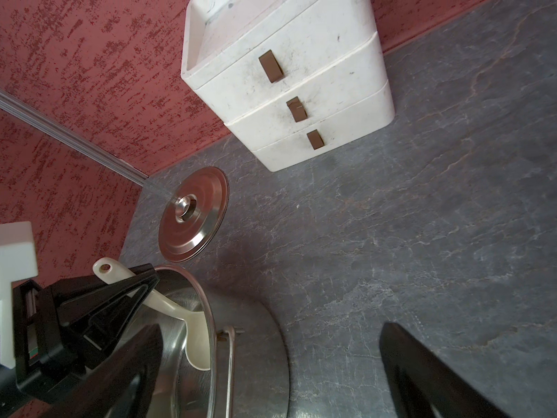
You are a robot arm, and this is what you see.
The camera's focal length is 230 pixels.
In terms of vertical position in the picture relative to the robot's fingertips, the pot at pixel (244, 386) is further down.
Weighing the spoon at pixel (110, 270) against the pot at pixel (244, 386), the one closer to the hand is the spoon.
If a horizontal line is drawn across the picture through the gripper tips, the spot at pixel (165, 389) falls below it.
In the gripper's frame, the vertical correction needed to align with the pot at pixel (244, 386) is 7.7 inches down.
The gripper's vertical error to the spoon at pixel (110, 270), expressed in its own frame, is 2.3 inches down.
